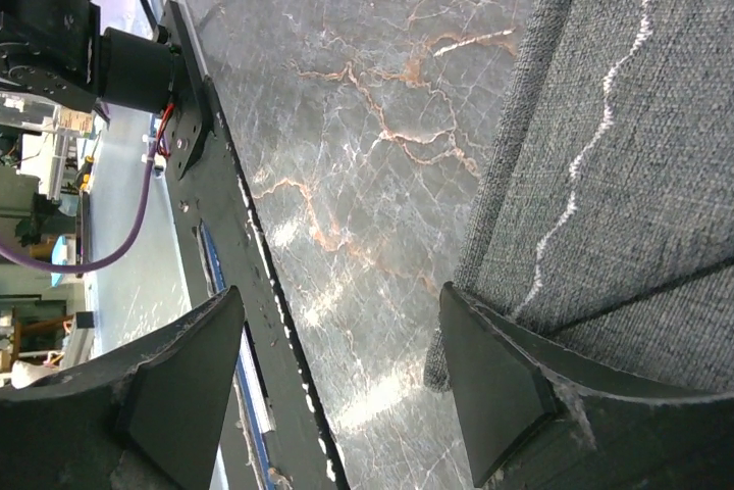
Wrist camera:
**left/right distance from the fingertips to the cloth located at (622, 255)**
Right: 0.071 m

